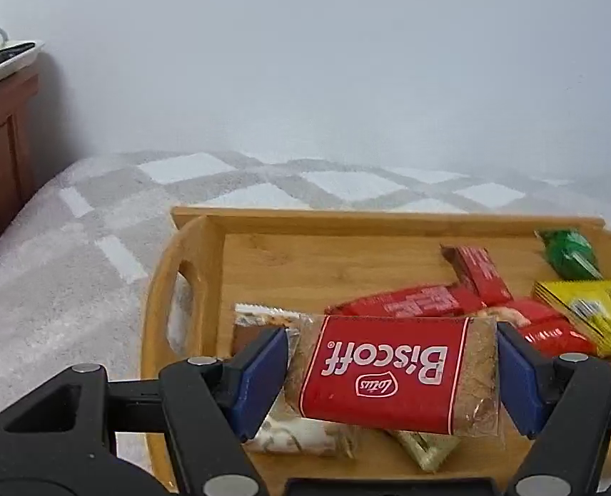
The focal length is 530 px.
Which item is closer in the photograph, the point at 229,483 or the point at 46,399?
the point at 229,483

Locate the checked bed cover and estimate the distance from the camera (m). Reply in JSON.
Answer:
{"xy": [35, 271], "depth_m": 0.382}

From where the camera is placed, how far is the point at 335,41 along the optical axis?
1.903ft

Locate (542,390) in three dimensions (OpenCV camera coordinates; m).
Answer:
(0.046, 0.029, 0.096)

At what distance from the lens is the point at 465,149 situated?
25.92 inches

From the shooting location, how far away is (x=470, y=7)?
1.843 ft

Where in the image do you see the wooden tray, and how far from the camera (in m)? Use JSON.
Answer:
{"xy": [156, 313], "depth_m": 0.270}

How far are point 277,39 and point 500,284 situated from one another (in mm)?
388

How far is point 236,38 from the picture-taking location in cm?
57.2

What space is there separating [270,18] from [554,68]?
0.364 metres

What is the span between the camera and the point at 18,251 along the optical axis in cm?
41.0

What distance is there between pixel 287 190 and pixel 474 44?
29.9cm

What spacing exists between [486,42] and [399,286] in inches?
15.27

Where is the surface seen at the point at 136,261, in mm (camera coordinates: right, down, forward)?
(-129, 11, 392)

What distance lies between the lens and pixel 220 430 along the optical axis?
8.0 cm

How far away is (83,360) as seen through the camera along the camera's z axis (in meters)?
0.300

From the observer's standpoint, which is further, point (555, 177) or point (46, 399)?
point (555, 177)

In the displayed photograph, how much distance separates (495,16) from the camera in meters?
0.567

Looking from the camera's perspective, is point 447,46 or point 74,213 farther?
point 447,46
